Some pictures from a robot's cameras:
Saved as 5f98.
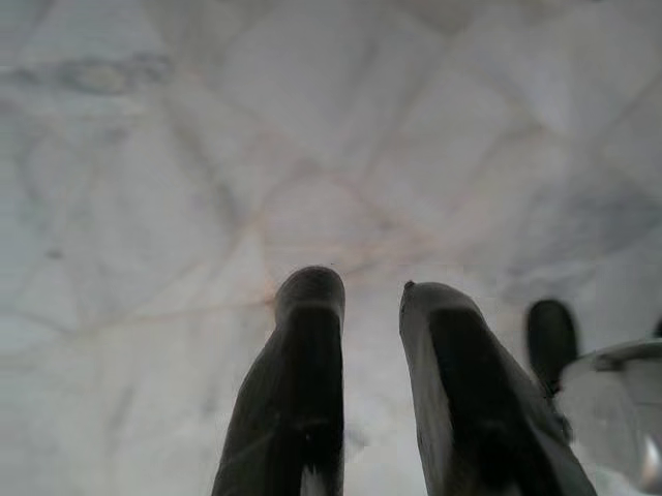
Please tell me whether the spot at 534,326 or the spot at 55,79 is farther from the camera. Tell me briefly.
The spot at 55,79 sits farther back.
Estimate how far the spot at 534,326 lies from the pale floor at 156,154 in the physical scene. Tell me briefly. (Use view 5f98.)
~73.1 cm
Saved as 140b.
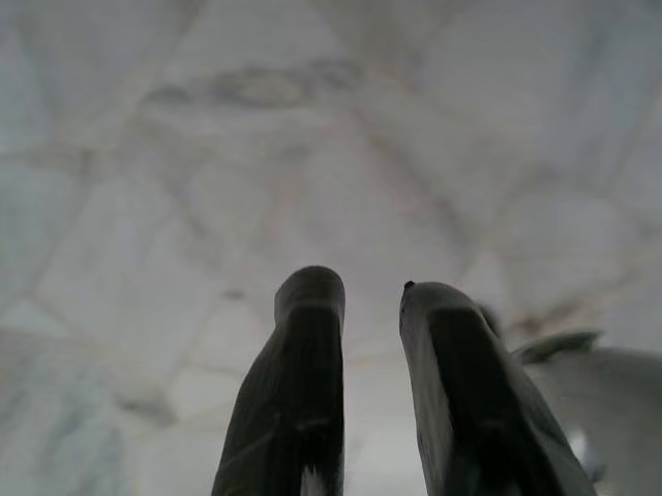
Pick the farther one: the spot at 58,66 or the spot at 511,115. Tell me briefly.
The spot at 58,66, it's more distant.
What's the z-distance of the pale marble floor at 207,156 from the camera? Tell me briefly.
I'd estimate 76.5 cm.
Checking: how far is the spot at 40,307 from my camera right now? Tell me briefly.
Somewhere near 79.1 cm.
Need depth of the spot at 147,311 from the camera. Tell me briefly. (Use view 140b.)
I'd estimate 74.6 cm.
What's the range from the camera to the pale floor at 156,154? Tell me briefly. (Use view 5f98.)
Roughly 81.5 cm from the viewpoint.
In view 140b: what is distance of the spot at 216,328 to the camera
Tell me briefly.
It's roughly 70.4 cm from the lens.
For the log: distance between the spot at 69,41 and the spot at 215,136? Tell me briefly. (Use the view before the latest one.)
About 39.6 cm apart.
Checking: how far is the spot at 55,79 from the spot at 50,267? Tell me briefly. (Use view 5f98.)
Estimated: 39.1 cm.
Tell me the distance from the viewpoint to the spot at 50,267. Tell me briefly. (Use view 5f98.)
Maybe 84.1 cm.
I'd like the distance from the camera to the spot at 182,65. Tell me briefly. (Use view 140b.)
Its depth is about 79.7 cm.
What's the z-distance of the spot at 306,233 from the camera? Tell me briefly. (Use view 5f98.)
About 71.5 cm.
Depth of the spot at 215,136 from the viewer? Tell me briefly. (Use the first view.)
Close to 79.6 cm.
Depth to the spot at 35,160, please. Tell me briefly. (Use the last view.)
Looks like 82.5 cm.
